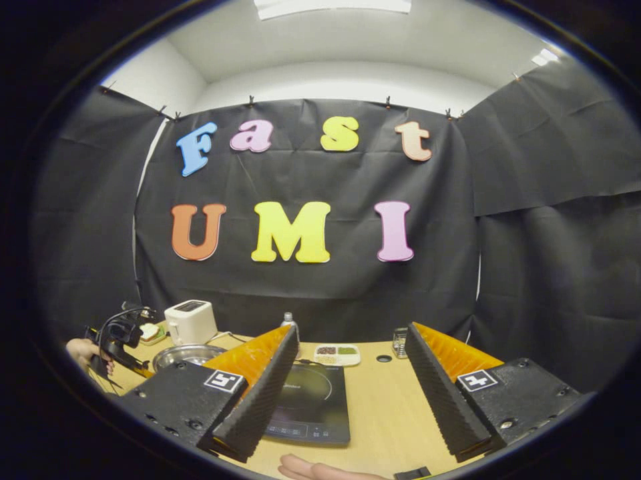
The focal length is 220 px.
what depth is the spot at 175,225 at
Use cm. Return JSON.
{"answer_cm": 95.7}
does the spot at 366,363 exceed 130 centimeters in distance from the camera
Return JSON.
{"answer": false}
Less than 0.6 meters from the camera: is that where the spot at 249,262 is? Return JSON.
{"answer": false}
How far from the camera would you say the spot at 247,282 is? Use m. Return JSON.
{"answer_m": 0.934}
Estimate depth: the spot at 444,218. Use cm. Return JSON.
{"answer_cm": 88.6}
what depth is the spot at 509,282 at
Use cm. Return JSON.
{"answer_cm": 59.6}
